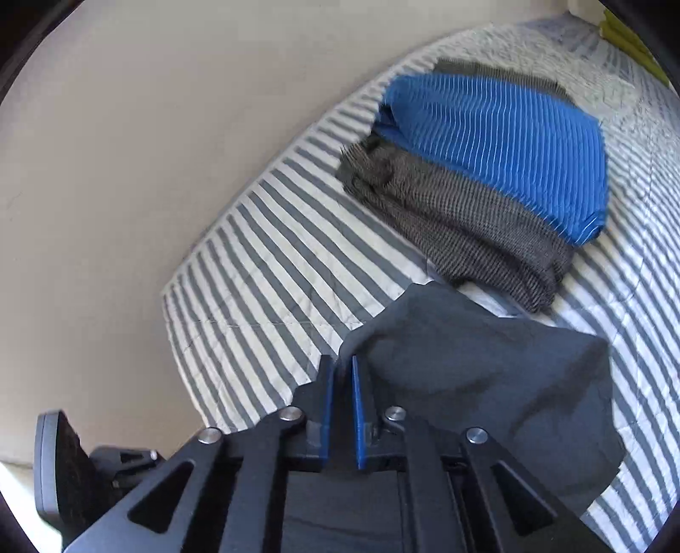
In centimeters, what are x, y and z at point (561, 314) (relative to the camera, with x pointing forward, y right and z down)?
(15.6, 18.1, 1.7)

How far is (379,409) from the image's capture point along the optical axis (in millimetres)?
78

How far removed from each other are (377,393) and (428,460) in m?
0.04

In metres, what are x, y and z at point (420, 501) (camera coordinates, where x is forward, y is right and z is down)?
(0.042, 0.018, 0.045)

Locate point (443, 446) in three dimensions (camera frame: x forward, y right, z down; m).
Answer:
(0.059, 0.028, 0.042)

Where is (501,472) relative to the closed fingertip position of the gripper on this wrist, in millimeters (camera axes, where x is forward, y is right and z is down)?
(-82, 42, 11)

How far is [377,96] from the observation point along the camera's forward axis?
301 millimetres

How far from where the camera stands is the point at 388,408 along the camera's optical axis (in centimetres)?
7.8

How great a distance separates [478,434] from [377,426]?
30 millimetres

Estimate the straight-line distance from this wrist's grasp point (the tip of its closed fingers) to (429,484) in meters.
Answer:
0.09

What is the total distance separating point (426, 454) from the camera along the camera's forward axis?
0.05m

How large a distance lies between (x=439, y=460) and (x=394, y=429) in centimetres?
1.9

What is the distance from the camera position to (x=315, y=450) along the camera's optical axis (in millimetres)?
64

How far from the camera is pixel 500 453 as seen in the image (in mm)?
51

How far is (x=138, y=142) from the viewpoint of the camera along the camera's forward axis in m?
0.23

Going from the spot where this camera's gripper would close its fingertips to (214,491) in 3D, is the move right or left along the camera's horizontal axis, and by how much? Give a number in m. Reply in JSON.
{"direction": "left", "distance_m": 0.033}

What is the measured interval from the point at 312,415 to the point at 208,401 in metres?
0.25

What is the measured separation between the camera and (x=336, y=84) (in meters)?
0.36

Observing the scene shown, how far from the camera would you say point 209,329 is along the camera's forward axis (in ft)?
0.95

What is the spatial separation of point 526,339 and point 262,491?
0.17 m

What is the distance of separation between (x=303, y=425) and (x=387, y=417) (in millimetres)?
25
